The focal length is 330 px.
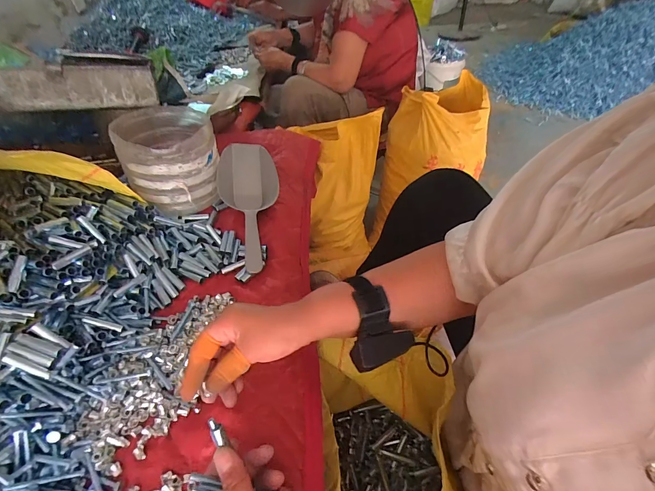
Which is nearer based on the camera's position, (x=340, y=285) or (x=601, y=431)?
(x=601, y=431)

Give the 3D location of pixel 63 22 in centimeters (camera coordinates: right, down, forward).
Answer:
(-92.0, -77.5, 112.8)

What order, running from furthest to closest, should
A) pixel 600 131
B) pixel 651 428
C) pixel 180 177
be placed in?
1. pixel 180 177
2. pixel 600 131
3. pixel 651 428

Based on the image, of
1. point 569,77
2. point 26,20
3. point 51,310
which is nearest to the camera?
point 51,310

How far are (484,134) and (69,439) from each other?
991 millimetres

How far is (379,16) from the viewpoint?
937 mm

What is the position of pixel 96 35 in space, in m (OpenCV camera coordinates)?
(-0.764, -0.697, 1.074)

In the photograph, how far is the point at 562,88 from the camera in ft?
6.045

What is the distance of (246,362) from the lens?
0.316 metres

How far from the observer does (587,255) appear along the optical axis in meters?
0.210

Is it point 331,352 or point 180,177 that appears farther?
point 180,177

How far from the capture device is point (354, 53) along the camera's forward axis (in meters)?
1.013

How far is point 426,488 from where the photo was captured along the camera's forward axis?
0.472 m

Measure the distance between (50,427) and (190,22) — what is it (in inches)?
49.72

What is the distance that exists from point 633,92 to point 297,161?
6.551 ft

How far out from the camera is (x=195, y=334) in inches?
16.99

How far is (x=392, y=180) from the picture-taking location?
1.002 metres

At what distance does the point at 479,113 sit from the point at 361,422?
777 mm

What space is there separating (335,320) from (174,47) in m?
1.143

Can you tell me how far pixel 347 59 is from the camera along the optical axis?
1.037 meters

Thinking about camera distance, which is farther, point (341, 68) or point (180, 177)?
point (341, 68)

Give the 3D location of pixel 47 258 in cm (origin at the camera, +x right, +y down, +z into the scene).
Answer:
(-35.8, 1.6, 41.3)

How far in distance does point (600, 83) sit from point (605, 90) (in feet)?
0.140
